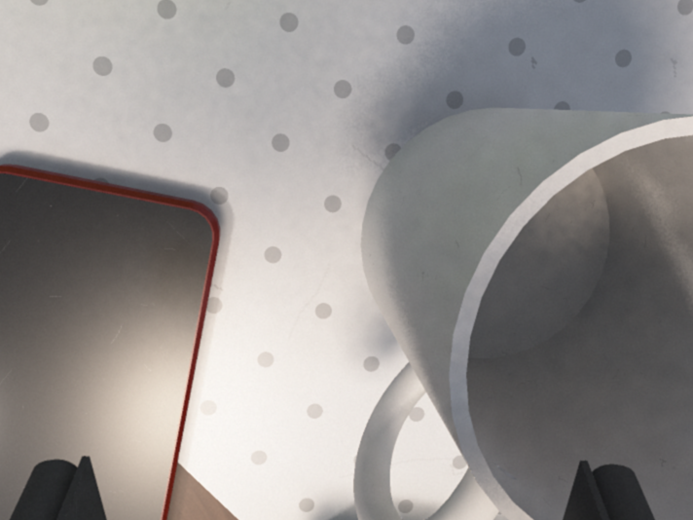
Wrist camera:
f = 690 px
what's the real distance the mug near <546, 311> to the phone near <96, 333> -> Approx. 5.6 inches
Order the spot at <494, 410> and the spot at <310, 296> by distance to the camera: which is closest? -> The spot at <494, 410>
distance from the spot at <188, 470> to the spot at <91, 190>? -> Approx. 3.9 inches
Which one's further back, the spot at <188, 470> or the spot at <236, 7>? -> The spot at <188, 470>
The spot at <382, 435> from the spot at <236, 7>, distance? -> Approx. 5.1 inches
